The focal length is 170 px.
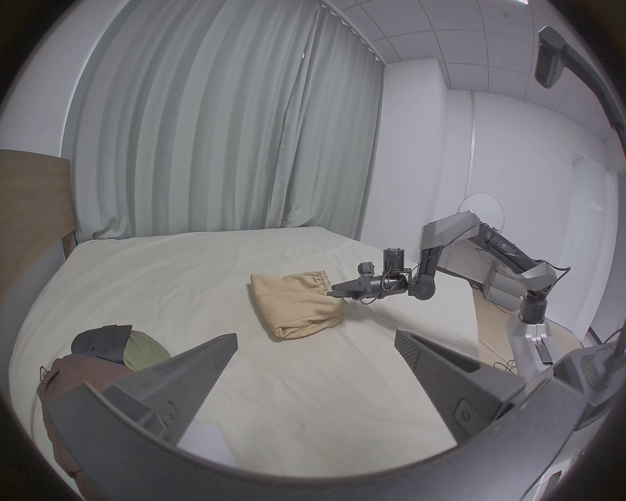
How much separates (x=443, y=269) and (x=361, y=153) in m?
2.011

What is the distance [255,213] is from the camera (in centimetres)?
130.6

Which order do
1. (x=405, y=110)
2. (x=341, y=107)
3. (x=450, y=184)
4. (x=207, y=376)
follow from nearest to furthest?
(x=207, y=376), (x=341, y=107), (x=405, y=110), (x=450, y=184)

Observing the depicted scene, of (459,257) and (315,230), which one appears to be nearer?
(315,230)

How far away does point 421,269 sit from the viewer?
375mm

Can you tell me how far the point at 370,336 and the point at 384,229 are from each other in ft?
6.408

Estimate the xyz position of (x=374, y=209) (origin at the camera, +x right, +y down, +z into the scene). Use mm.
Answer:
(809, -556, 2136)

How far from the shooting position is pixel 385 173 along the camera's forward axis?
195.0 cm

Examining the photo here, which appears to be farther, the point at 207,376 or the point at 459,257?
the point at 459,257

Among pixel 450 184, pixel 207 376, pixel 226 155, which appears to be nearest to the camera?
pixel 207 376

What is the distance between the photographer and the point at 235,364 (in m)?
0.270

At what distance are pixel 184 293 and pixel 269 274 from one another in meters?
0.307

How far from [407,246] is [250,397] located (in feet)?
7.309

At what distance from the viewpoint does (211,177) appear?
94.7 centimetres

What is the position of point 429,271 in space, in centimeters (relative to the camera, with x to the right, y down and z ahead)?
(28.9, 5.1, 36.7)

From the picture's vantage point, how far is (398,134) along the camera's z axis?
5.707 ft

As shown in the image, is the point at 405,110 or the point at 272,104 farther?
the point at 405,110

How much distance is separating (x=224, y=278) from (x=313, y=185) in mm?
1255

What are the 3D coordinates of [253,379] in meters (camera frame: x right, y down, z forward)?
(-0.107, 0.232, 0.251)

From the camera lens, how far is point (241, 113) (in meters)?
0.886

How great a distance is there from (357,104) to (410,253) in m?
1.904

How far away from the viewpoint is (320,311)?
0.420 m

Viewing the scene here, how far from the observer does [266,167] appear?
1222 mm
